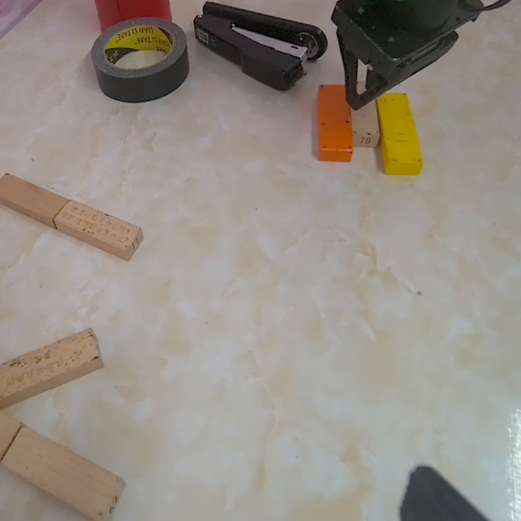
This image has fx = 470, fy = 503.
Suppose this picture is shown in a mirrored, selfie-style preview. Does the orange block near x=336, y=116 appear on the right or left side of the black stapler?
left
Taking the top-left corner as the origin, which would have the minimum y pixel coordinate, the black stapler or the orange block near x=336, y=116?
the black stapler
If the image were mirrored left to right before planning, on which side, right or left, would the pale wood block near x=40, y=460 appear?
right
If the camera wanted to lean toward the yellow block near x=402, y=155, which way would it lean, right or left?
right
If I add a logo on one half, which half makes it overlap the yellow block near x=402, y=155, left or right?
right
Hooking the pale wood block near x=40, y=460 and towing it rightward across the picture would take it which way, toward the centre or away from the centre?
toward the centre
